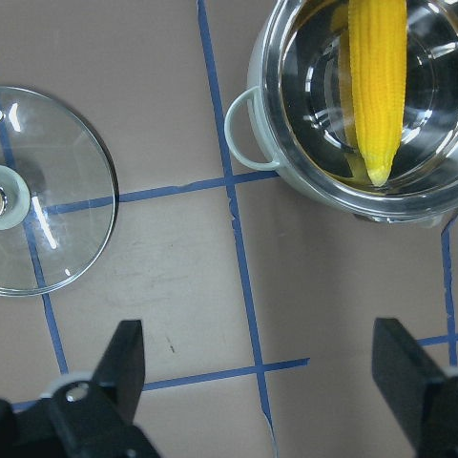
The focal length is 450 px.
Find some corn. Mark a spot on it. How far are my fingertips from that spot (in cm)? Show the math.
Where the fingertips would meet: at (258, 335), depth ≈ 15.9 cm
Corn: at (376, 21), depth ≈ 39.2 cm
Forward = object depth − fingertip depth = 39.2 − 15.9 = 23.3 cm
Right of the fingertips ≈ 12.0 cm
Down from the fingertips ≈ -22.0 cm
Distance = √(forward² + right² + down²) = √(23.3² + 12.0² + (-22.0)²) = 34.2 cm
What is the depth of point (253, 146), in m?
0.51
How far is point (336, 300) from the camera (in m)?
0.54
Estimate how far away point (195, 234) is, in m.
0.53
